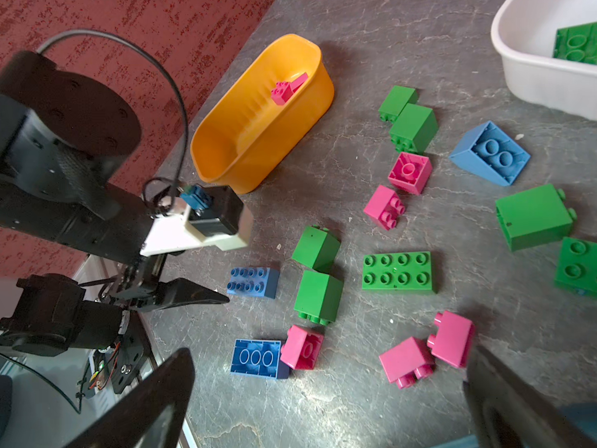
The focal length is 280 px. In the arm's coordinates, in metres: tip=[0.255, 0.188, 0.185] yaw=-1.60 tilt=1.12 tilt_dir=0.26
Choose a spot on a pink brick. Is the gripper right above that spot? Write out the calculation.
Pink brick: pixel (409, 362)
Spot straight below the gripper: (433, 382)
Offset right in the picture ~ -0.008 m
Offset up in the picture ~ 0.011 m
Picture right, in the arm's axes = (cos(yaw), sin(yaw)) = (cos(-1.60), sin(-1.60)) = (-0.029, -1.000)
Picture up, in the arm's axes = (-sin(yaw), cos(yaw)) = (1.000, -0.029)
Move = offset right * picture right + offset up * picture up = -0.008 * (-0.029, -1.000) + 0.011 * (1.000, -0.029) = (0.011, 0.008) m
Target = tip + move = (0.255, 0.188) + (0.011, 0.008) = (0.266, 0.196) m
Length of the move = sqrt(0.011**2 + 0.008**2) = 0.014 m
Lined up (within 0.02 m)? 0.014 < 0.02, so yes
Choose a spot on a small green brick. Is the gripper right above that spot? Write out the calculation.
Small green brick: pixel (591, 262)
Spot straight below the gripper: (433, 382)
Offset right in the picture ~ 0.120 m
Offset up in the picture ~ 0.061 m
Picture right, in the arm's axes = (cos(yaw), sin(yaw)) = (cos(-1.60), sin(-1.60)) = (-0.029, -1.000)
Picture up, in the arm's axes = (-sin(yaw), cos(yaw)) = (1.000, -0.029)
Move = offset right * picture right + offset up * picture up = 0.120 * (-0.029, -1.000) + 0.061 * (1.000, -0.029) = (0.058, -0.122) m
Target = tip + move = (0.255, 0.188) + (0.058, -0.122) = (0.313, 0.066) m
Length of the move = sqrt(0.058**2 + (-0.122)**2) = 0.135 m
Lined up (within 0.02 m)? 0.135 >= 0.02, so no
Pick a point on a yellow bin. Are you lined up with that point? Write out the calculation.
Yellow bin: pixel (270, 126)
Spot straight below the gripper: (433, 382)
Offset right in the picture ~ -0.138 m
Offset up in the picture ~ 0.279 m
Picture right, in the arm's axes = (cos(yaw), sin(yaw)) = (cos(-1.60), sin(-1.60)) = (-0.029, -1.000)
Picture up, in the arm's axes = (-sin(yaw), cos(yaw)) = (1.000, -0.029)
Move = offset right * picture right + offset up * picture up = -0.138 * (-0.029, -1.000) + 0.279 * (1.000, -0.029) = (0.283, 0.130) m
Target = tip + move = (0.255, 0.188) + (0.283, 0.130) = (0.538, 0.318) m
Length of the move = sqrt(0.283**2 + 0.130**2) = 0.311 m
Lined up (within 0.02 m)? 0.311 >= 0.02, so no
